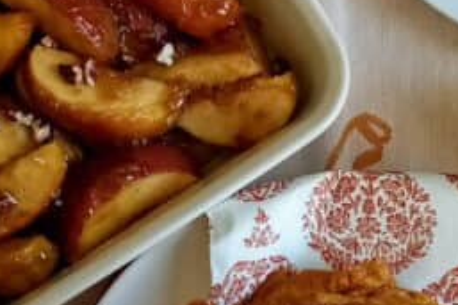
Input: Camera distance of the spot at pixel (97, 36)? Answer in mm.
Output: 729
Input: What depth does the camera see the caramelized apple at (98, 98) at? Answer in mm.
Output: 725
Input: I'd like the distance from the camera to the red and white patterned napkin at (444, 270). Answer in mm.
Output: 753
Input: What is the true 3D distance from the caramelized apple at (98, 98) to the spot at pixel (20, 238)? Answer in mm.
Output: 63
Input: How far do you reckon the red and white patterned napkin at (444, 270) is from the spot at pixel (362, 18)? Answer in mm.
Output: 126
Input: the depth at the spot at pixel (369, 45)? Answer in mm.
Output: 804
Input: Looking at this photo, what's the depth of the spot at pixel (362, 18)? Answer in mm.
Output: 805
